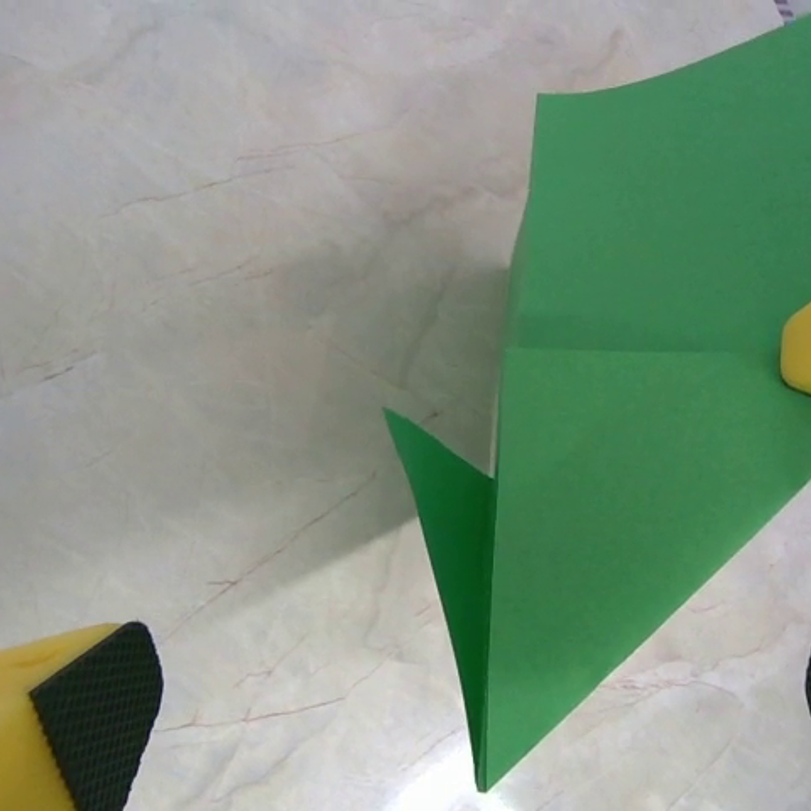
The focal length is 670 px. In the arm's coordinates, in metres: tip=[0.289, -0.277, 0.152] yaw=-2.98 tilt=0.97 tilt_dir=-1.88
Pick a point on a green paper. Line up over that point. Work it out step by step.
Green paper: at (712, 193)
Where the gripper would land: (229, 663)
Gap right in the picture ≈ 0.079 m
Gap up in the picture ≈ 0.116 m
Picture right, in the arm's axes = (cos(yaw), sin(yaw)) = (cos(-2.98), sin(-2.98)) = (-0.987, -0.161)
Picture up, in the arm's axes = (-sin(yaw), cos(yaw)) = (0.161, -0.987)
Move = gap right × picture right + gap up × picture up = 0.079 × (-0.987, -0.161) + 0.116 × (0.161, -0.987) = (-0.059, -0.127) m
Goal = tip + move = (0.289, -0.277) + (-0.059, -0.127) = (0.230, -0.404) m
Length of the move = √((-0.059)² + (-0.127)²) = 0.140 m
Lined up before moving (within 0.02 m)? 0.140 ≥ 0.02, so no
